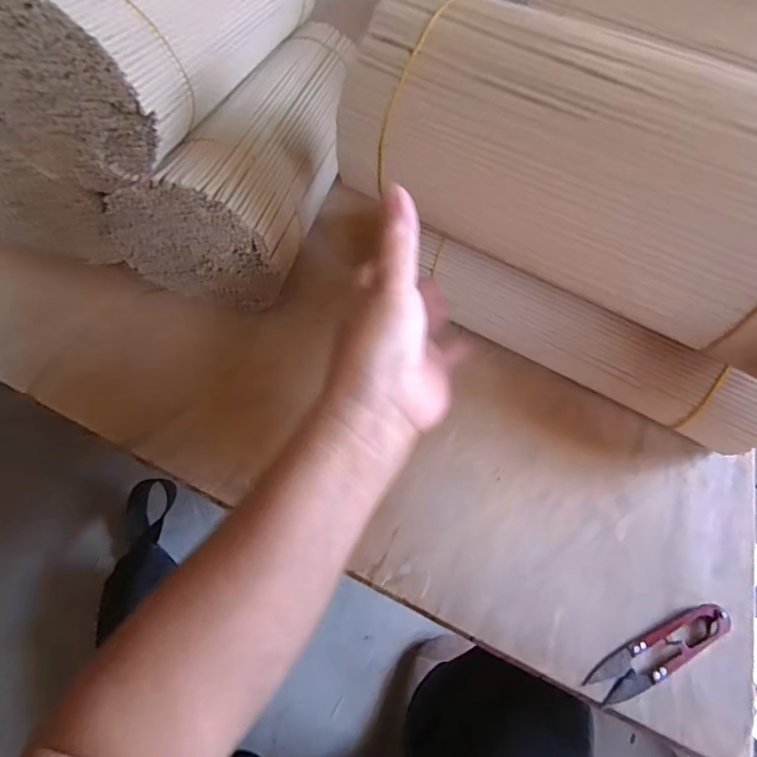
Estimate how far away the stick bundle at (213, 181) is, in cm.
46.8
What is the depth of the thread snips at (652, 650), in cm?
30.7
